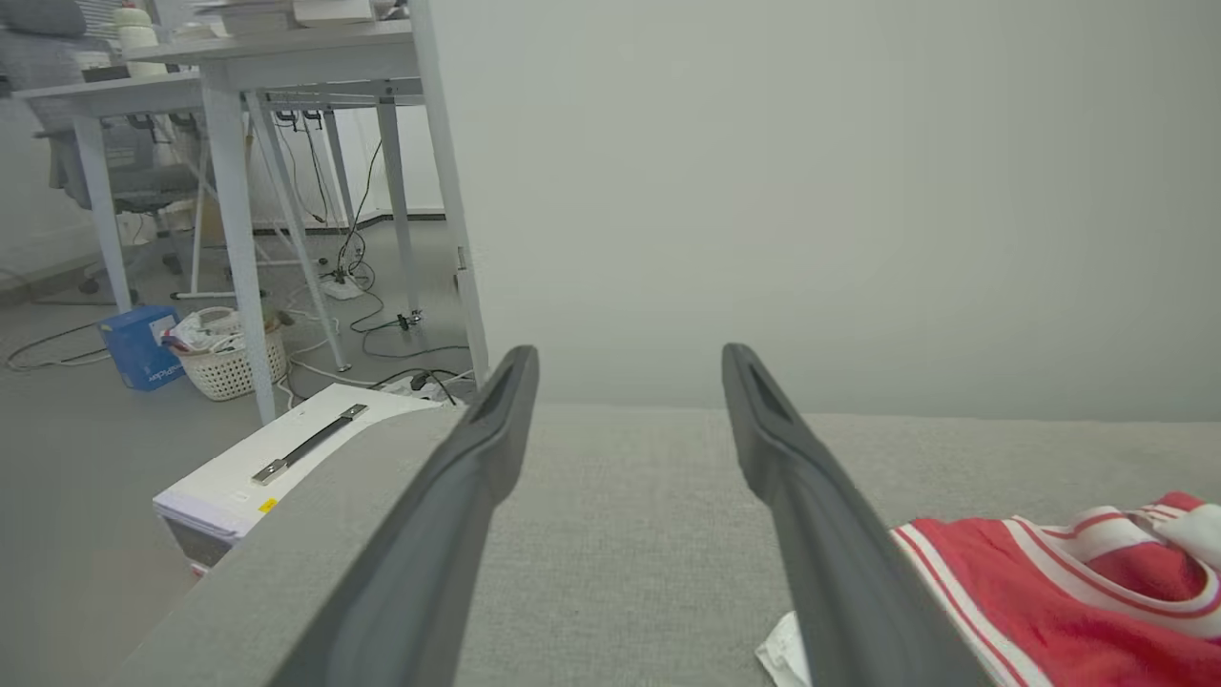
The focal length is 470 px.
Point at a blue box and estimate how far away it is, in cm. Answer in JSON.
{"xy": [150, 368], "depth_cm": 119.8}
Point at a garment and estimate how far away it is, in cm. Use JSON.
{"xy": [1079, 602], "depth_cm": 21.9}
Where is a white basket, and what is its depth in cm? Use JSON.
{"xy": [217, 370], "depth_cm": 112.1}
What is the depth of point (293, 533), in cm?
33.7
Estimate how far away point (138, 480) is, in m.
0.899
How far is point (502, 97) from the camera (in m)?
0.562
